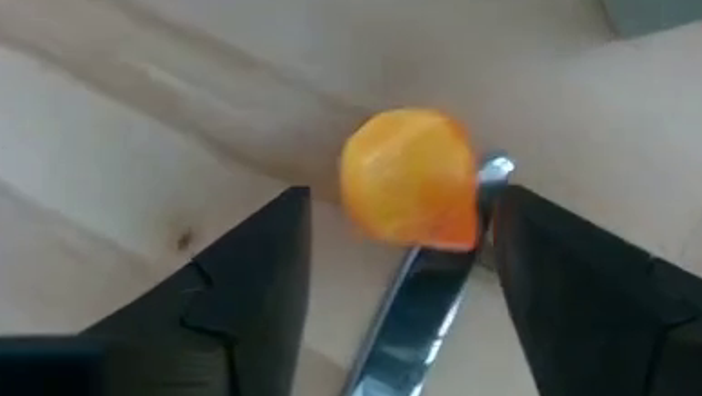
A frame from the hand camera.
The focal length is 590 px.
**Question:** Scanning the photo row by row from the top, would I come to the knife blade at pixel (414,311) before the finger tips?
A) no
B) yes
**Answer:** A

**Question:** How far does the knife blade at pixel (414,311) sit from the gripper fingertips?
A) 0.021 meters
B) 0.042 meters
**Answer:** B

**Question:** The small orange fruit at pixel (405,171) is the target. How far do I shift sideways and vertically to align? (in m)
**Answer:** 0.001 meters to the left; 0.004 meters up

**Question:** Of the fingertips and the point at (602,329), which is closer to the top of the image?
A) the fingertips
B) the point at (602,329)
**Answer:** A

